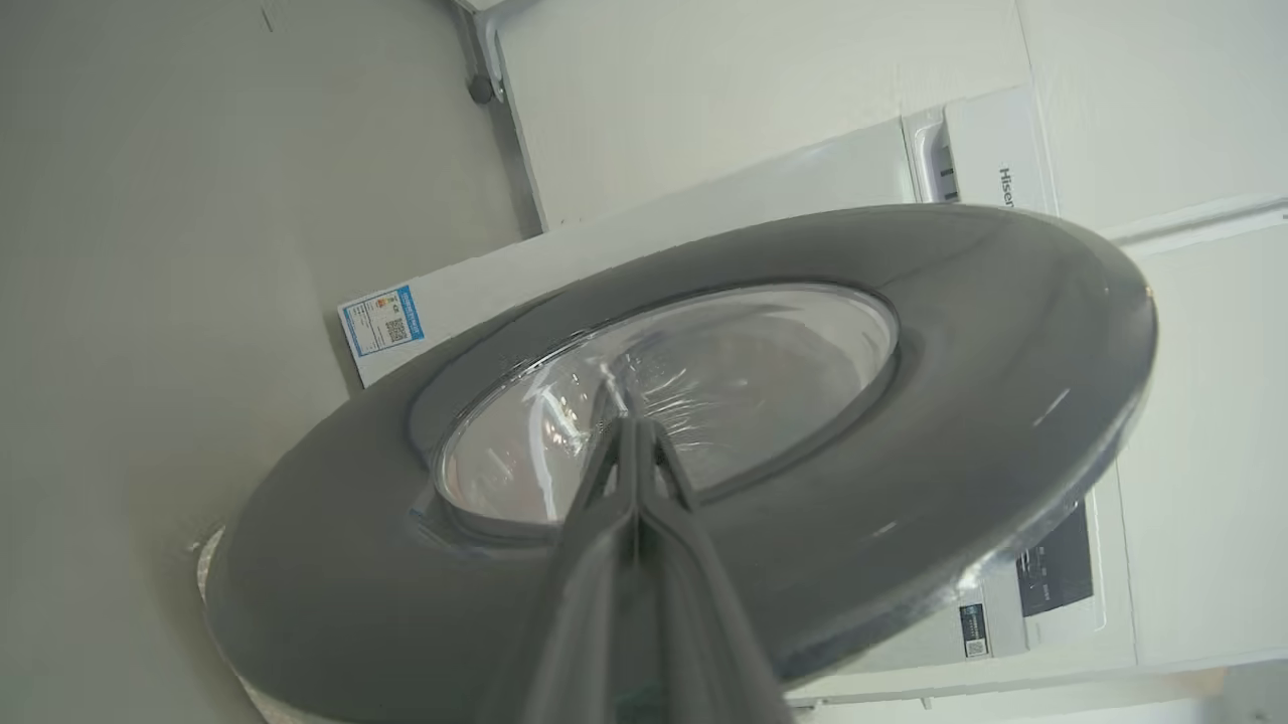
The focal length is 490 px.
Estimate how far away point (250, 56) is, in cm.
57.6
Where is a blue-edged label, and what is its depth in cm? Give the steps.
Pixel: (383, 319)
Opposite edges: (372, 295), (390, 348)
Apparent span = √((390 − 372)² + (348 − 295)²) = 56 px
Real span ≈ 7.0 cm
Distance from the camera = focal length × real span ÷ apparent span = 490 × 7.0 ÷ 56 = 61.2 cm
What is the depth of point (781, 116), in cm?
92.9
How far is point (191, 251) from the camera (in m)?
0.46
